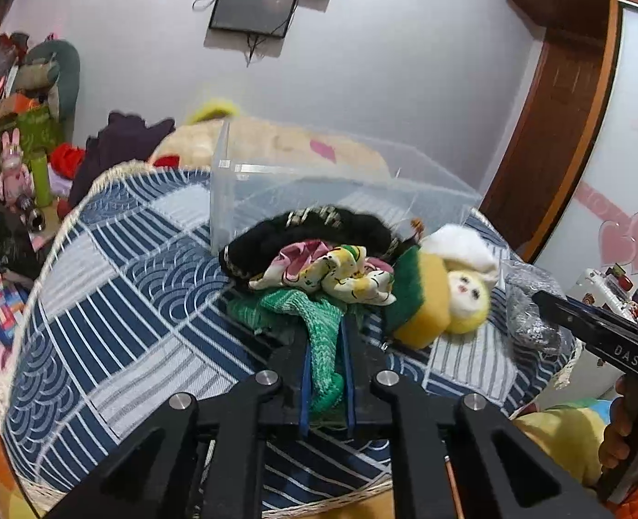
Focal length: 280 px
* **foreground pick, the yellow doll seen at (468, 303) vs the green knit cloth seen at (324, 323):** The green knit cloth
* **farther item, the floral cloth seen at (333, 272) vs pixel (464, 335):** Pixel (464, 335)
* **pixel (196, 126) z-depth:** 69.7 cm
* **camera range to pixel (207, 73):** 116.5 cm
